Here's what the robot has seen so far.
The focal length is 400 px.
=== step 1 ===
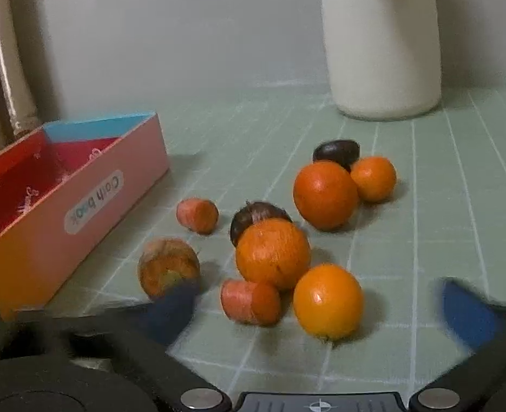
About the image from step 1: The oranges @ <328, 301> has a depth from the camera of 6.4 in.
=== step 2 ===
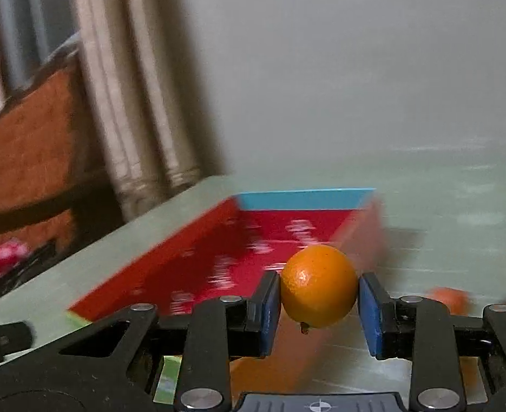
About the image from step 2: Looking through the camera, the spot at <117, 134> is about 31.2 in away.
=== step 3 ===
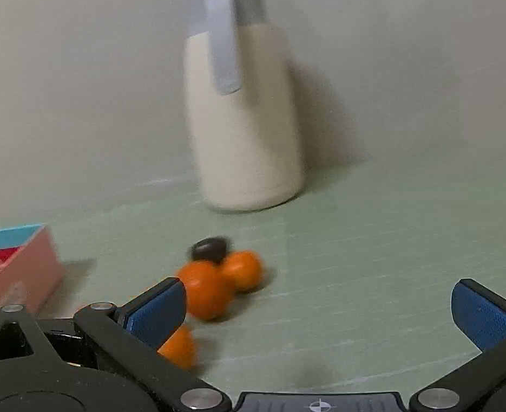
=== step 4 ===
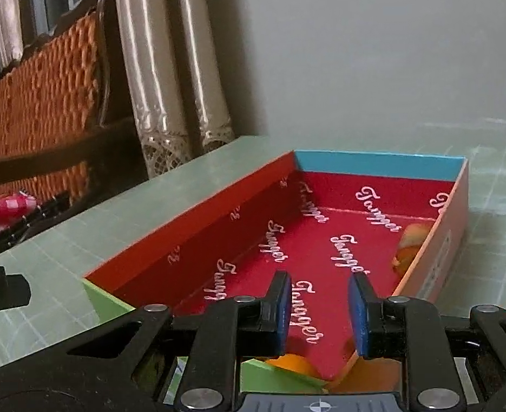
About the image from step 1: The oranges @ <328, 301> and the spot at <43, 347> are 4.6 in apart.
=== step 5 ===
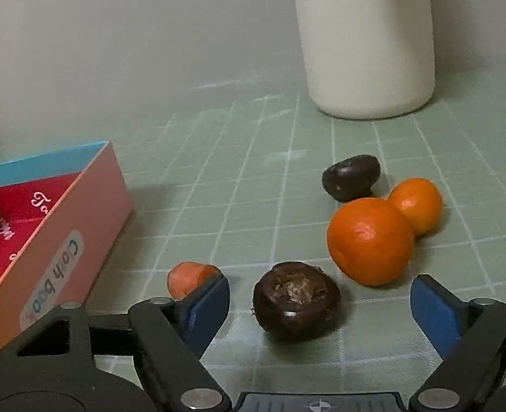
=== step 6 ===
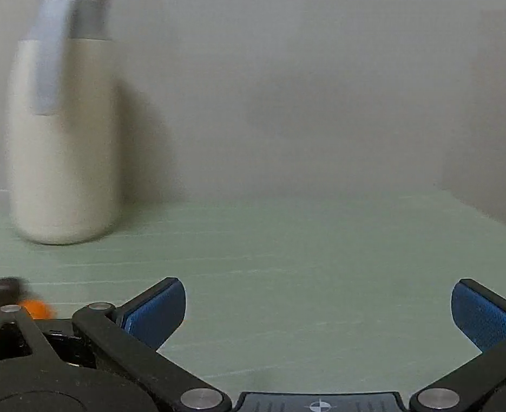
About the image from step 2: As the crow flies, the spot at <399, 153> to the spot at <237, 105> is 12.8 in.
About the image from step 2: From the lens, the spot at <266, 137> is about 29.2 in away.
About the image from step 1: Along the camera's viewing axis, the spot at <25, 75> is 28.9 in out.
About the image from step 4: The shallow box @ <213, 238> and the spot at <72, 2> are 56.3 in apart.
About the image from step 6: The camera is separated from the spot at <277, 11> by 20.9 in.
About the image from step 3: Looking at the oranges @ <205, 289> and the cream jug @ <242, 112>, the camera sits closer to the oranges.
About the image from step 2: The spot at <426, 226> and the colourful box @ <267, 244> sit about 6.5 in from each other.
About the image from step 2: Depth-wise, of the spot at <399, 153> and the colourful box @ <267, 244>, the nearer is the colourful box @ <267, 244>.
